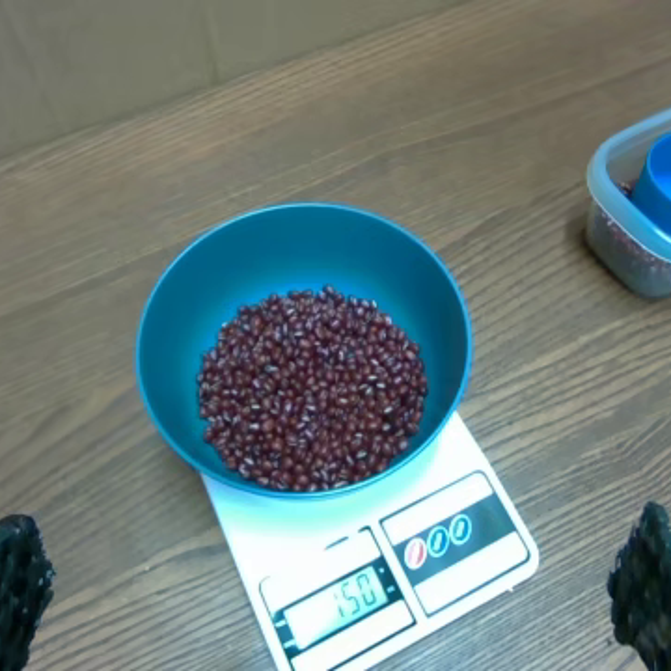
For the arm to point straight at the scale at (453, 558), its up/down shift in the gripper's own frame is one hundred eighty-two millimetres down.
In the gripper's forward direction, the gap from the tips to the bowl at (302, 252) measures two hundred eighty-one millimetres.
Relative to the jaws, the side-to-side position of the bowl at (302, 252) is twenty-four millimetres to the left.
